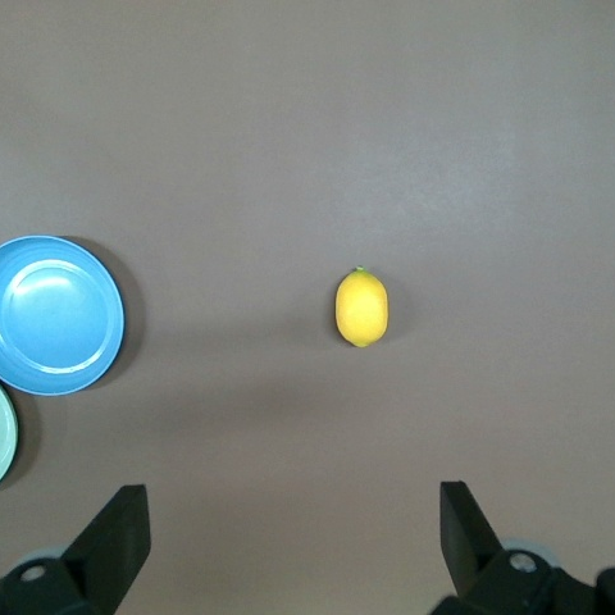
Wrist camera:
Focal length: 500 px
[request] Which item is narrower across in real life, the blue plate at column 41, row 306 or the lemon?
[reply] The lemon.
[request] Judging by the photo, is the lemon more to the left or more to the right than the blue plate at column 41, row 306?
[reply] Right.
